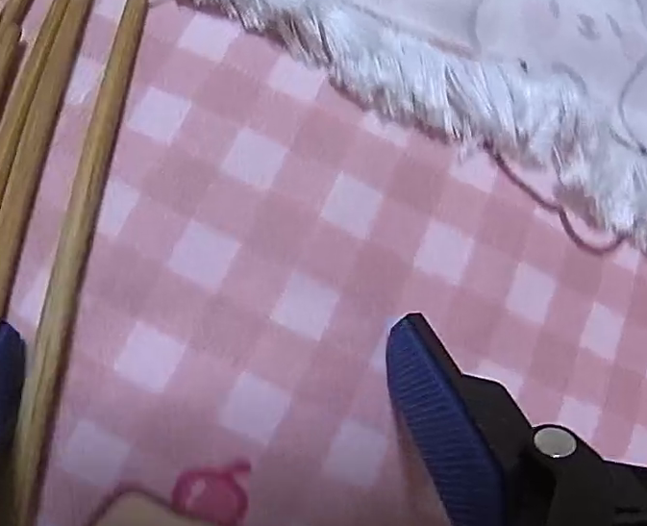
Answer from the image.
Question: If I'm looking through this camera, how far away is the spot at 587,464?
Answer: about 7.9 centimetres

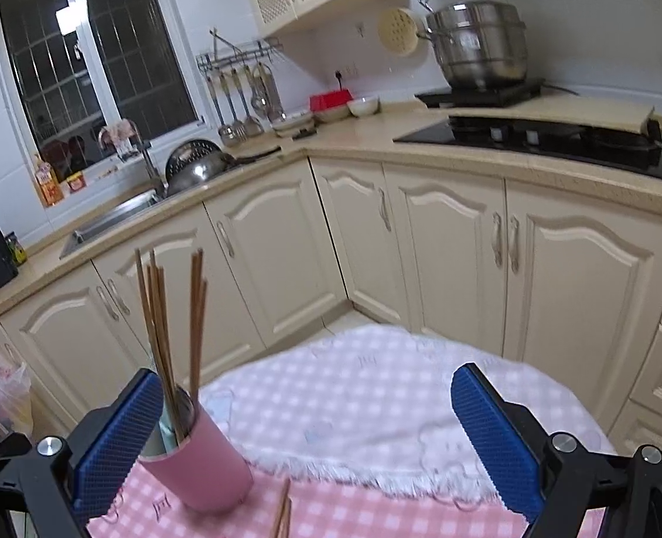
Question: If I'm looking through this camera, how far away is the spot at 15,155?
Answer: about 109.3 centimetres

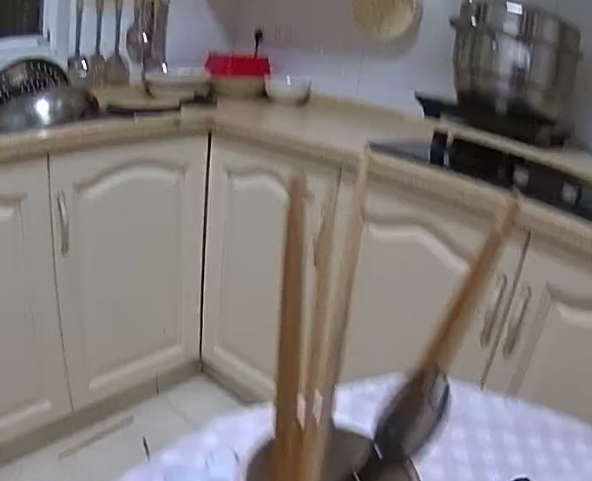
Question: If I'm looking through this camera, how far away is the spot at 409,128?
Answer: about 144.5 centimetres

